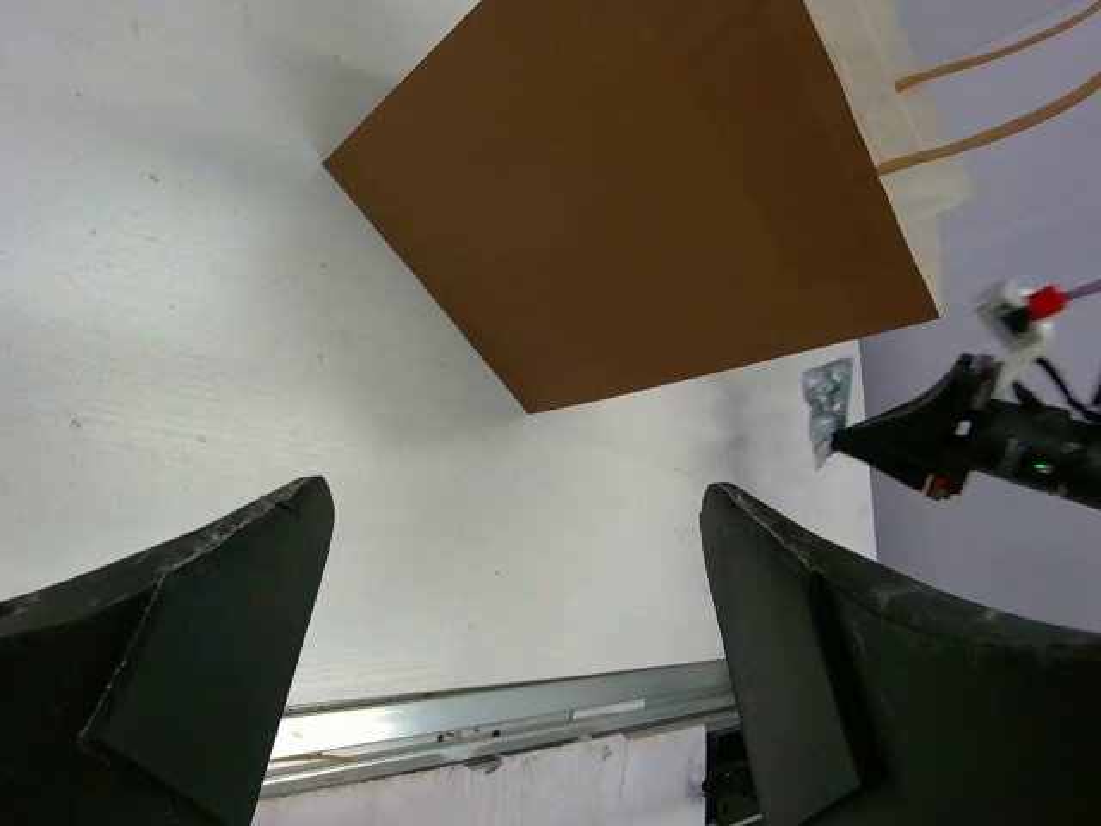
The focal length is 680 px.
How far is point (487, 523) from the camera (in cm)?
44.1
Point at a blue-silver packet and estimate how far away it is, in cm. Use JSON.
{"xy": [828, 386], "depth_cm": 55.6}
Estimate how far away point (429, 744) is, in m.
0.396
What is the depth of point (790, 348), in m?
0.323
